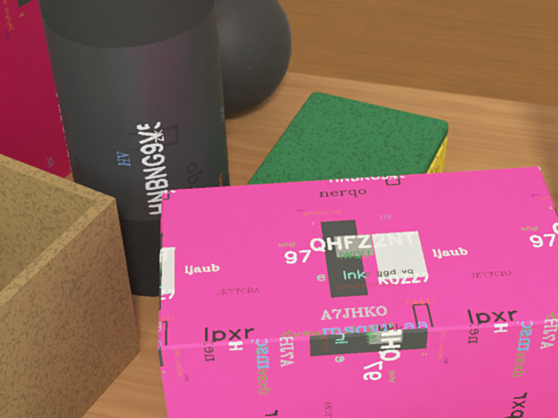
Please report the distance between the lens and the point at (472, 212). 359 millimetres
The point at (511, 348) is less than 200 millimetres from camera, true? No
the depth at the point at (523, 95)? 1801 millimetres
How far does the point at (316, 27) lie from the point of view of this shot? 1975 millimetres
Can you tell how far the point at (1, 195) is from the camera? 393 millimetres
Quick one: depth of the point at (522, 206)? 361 millimetres
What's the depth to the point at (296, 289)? 335 millimetres
